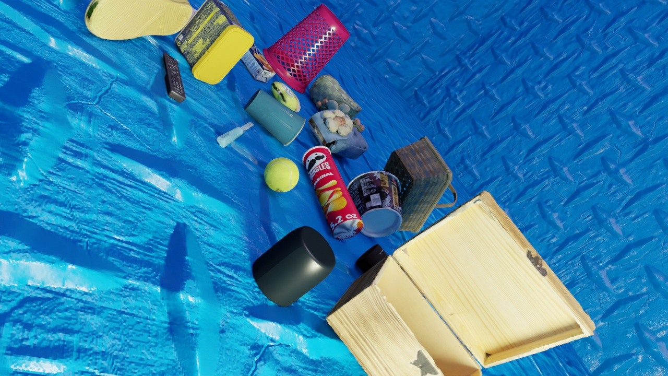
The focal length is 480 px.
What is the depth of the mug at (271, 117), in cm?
107.2
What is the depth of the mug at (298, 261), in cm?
71.6
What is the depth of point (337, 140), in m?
1.275
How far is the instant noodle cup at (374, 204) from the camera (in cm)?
114.1
